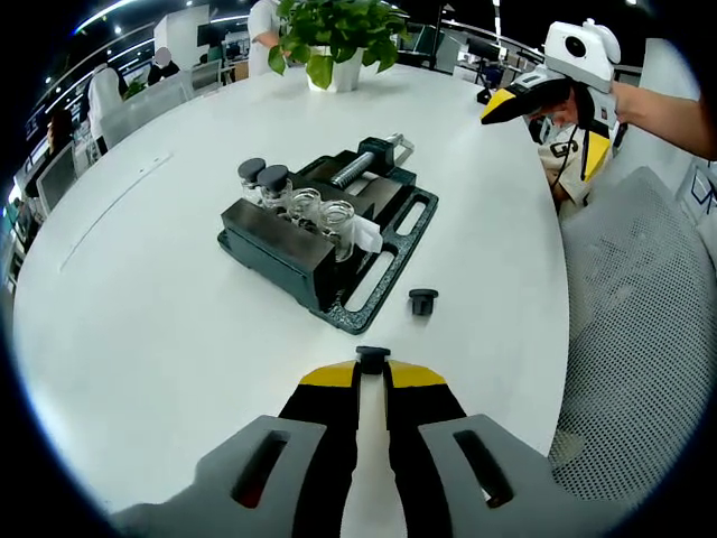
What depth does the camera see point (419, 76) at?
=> 87.8 cm
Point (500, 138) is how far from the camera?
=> 40.6 cm
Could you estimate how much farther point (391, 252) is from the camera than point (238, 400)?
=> 7.3 cm
